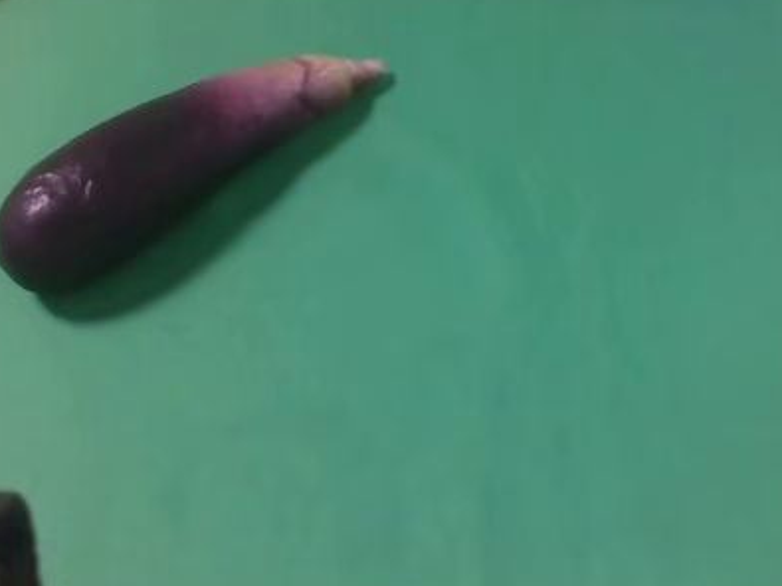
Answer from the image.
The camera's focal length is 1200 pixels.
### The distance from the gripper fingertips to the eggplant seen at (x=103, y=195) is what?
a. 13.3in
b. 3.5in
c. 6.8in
a

